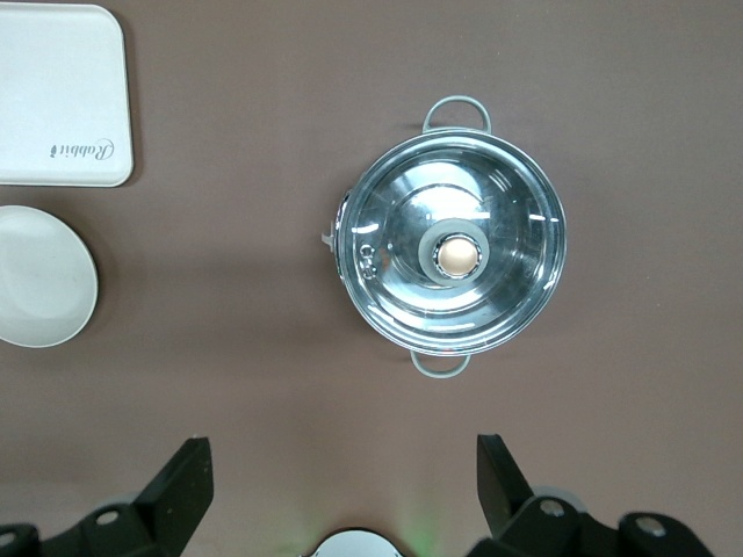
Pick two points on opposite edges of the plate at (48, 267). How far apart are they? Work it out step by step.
True span ≈ 18.7 cm
Edges: (48, 215), (48, 346)
Apparent span = 346 - 215 = 131 px
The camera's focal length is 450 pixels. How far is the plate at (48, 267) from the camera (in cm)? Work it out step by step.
Distance = focal length × true span / apparent span = 450 × 18.7 / 131 = 64.2 cm
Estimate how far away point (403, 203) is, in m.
0.555
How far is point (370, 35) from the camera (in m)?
0.559
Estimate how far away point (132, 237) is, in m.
0.619
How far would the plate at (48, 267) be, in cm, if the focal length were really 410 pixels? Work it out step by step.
Distance = focal length × true span / apparent span = 410 × 18.7 / 131 = 58.5 cm
